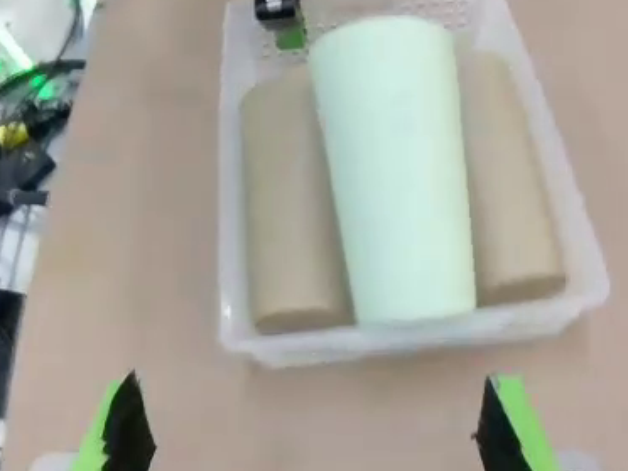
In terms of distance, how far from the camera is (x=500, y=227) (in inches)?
13.15

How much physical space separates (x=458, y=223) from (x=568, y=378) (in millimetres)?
136

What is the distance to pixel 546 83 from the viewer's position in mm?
469

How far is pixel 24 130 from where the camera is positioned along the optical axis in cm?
68.8

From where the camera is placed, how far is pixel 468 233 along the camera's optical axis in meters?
0.311

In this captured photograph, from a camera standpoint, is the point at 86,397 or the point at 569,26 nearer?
the point at 86,397

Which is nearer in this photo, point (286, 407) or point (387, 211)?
point (387, 211)

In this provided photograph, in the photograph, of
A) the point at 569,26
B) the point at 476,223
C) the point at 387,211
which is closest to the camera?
the point at 387,211

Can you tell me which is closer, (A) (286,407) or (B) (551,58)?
(A) (286,407)

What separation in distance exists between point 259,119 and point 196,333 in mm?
147

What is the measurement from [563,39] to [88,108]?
42.6 cm

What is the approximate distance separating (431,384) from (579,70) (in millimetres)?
295

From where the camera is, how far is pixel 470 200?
0.345 meters

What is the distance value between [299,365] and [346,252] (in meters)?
0.095

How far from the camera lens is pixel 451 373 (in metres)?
0.367

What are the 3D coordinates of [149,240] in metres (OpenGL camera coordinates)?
(-0.121, -0.004, -0.444)

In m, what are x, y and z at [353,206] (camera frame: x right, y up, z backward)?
(0.020, 0.015, -0.314)

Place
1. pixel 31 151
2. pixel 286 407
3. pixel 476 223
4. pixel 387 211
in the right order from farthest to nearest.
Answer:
1. pixel 31 151
2. pixel 286 407
3. pixel 476 223
4. pixel 387 211

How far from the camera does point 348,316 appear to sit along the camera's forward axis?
34.3 centimetres

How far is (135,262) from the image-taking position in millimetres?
437

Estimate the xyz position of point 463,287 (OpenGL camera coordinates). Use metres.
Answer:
(0.075, -0.026, -0.302)

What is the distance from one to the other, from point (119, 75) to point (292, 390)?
336mm

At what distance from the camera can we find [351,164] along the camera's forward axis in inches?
12.33
